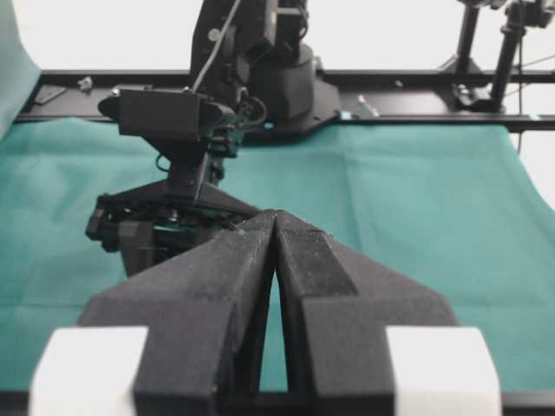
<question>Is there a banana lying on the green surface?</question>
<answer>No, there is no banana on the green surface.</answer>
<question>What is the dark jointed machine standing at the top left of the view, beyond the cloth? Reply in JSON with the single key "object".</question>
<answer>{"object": "robot arm"}</answer>
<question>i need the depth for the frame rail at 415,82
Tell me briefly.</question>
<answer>Approximately 80.7 cm.</answer>
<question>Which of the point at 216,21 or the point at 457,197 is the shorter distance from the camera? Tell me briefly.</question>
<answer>The point at 216,21, it seems.</answer>
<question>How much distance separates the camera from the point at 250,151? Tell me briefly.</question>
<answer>65.4 cm or so.</answer>
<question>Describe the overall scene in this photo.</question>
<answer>A gripper with two dark fingers and white parts at the bottom corners points out over a work surface covered in teal-green cloth. A black robot arm stands on the left side, its base beside a dark rail that runs across the far edge. Part of another dark stand or mechanism shows at the top right, against a pale background.</answer>
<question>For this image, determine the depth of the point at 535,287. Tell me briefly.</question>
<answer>Around 49.6 cm.</answer>
